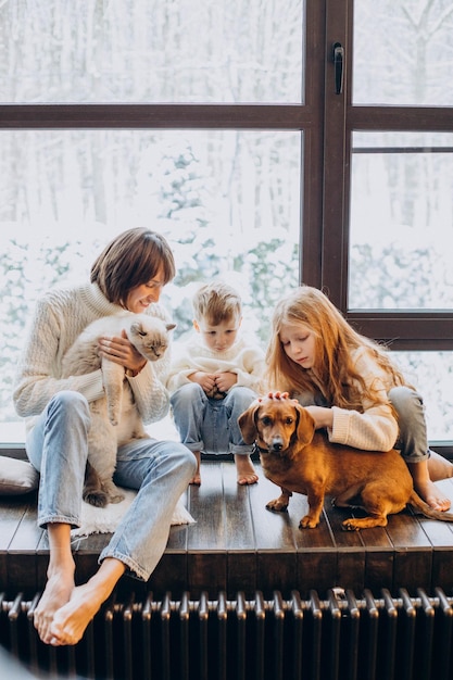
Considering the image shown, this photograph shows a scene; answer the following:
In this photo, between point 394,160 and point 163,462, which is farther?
point 394,160

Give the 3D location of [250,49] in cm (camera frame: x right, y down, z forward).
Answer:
(8, -95, 264)

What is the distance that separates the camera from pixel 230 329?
2477 millimetres

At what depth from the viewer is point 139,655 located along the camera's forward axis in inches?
84.3

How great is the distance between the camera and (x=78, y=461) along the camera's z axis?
2.06 metres

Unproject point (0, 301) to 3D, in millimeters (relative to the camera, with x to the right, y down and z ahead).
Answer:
(-764, -130, 2736)

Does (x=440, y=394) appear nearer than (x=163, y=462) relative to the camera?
No

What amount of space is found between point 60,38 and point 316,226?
103 centimetres

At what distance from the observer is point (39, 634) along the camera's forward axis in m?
1.91

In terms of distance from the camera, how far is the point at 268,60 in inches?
104

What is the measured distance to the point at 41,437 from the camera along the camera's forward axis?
221 cm

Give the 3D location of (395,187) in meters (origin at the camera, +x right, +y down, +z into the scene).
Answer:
(0.57, -0.51, 2.73)

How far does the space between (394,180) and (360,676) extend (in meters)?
1.55

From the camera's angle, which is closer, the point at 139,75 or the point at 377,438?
the point at 377,438

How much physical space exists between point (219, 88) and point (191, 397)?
102 cm

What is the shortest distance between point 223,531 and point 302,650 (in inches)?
14.4

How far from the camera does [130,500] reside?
227 centimetres

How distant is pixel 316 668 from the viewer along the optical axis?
204cm

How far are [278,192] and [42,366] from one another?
1.00 m

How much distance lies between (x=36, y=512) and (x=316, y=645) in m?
0.86

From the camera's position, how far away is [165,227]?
273 centimetres
